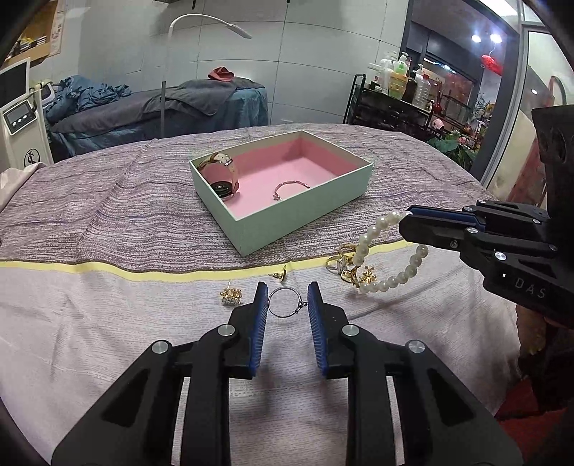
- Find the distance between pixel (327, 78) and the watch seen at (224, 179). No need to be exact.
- 129 cm
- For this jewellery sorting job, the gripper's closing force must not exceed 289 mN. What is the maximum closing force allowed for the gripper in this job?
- The maximum closing force allowed is 289 mN.
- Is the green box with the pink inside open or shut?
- Open at the top
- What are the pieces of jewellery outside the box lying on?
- They are lying on a table covered with grey, wrinkled fabric that has a yellow stripe.
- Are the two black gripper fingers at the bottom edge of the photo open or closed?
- The gripper fingers are open, with a gap between their tips.
